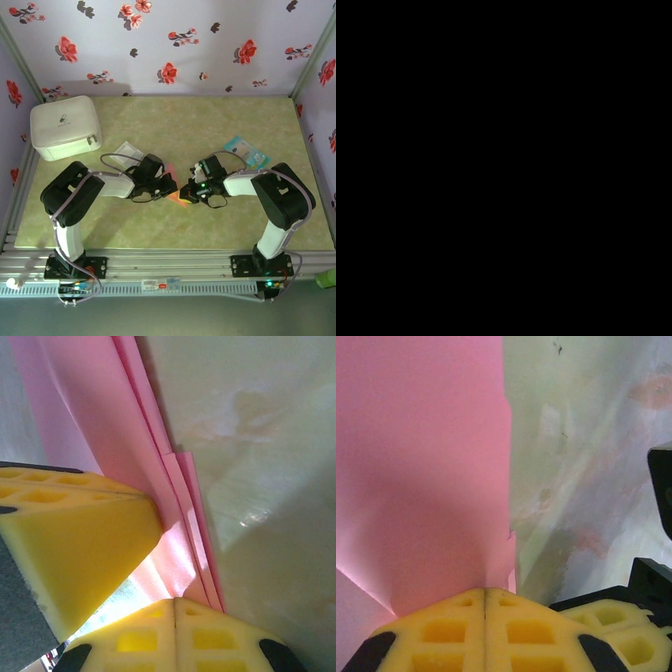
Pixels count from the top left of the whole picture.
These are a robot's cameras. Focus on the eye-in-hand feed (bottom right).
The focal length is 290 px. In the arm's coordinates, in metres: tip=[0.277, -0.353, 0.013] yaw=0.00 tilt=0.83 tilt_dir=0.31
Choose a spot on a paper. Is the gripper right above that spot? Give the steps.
Paper: at (378, 463)
Where the gripper would land: (485, 584)
Error right in the picture ~ -0.033 m
Error up in the picture ~ 0.044 m
Picture right, in the arm's axes = (cos(yaw), sin(yaw)) = (cos(0.00), sin(0.00)) = (1.000, 0.000)
Picture up, in the arm's axes = (-sin(yaw), cos(yaw)) = (0.000, 1.000)
Move = error right * picture right + error up * picture up = -0.033 * (1.000, 0.000) + 0.044 * (0.000, 1.000) = (-0.033, 0.044) m
New position = tip + move = (0.277, -0.353) + (-0.033, 0.044) = (0.244, -0.309) m
Distance to move = sqrt((-0.033)**2 + 0.044**2) = 0.055 m
Lined up (within 0.02 m)? 0.055 >= 0.02, so no
